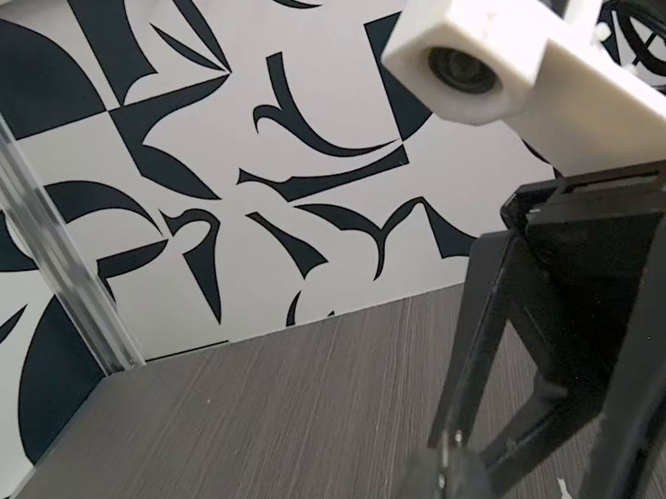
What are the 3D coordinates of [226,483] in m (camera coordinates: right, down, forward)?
(-0.086, 0.189, 0.546)

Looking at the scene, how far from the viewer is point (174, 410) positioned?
68.0 centimetres

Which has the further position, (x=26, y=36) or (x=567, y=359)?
(x=26, y=36)

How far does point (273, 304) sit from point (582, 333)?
2.075ft

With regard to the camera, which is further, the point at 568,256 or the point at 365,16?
the point at 365,16

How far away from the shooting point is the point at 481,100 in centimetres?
12.9

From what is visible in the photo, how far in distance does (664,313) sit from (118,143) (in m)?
0.711

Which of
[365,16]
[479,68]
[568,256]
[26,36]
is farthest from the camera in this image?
[26,36]

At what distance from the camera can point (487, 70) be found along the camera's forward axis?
4.79 inches

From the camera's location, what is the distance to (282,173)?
2.285ft

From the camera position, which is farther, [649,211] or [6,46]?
[6,46]

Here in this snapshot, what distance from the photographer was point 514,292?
6.59 inches

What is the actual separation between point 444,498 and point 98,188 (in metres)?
0.751

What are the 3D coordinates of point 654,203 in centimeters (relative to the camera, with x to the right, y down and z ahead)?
(8.2, -1.1, 12.8)

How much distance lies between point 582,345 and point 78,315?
30.22 inches

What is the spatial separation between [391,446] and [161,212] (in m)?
0.430

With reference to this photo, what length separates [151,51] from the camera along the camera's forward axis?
66.0cm

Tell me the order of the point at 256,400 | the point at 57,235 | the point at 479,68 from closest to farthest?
1. the point at 479,68
2. the point at 256,400
3. the point at 57,235

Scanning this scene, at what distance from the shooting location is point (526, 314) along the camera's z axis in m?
0.170

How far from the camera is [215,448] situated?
23.37 inches

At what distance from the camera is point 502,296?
16.5cm

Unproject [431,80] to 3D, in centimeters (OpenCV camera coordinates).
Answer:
(2.6, -4.1, 13.5)

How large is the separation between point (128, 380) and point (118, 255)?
0.495 ft
